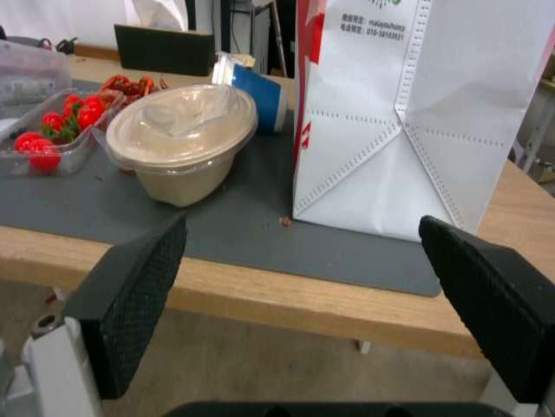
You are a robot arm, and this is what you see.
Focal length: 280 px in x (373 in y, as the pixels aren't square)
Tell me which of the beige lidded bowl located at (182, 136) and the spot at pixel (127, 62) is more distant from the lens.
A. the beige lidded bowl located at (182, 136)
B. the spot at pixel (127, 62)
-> B.
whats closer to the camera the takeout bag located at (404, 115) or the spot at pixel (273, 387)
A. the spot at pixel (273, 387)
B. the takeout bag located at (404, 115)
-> B.
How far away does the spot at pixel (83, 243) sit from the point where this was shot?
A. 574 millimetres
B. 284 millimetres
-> B.
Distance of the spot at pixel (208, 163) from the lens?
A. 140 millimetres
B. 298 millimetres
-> B.
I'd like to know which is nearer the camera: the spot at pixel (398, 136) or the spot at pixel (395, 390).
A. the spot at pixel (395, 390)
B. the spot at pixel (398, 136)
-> B.
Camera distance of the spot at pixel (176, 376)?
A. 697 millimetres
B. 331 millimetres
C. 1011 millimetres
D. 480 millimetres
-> C.
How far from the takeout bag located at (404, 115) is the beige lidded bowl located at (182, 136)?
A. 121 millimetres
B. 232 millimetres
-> B.
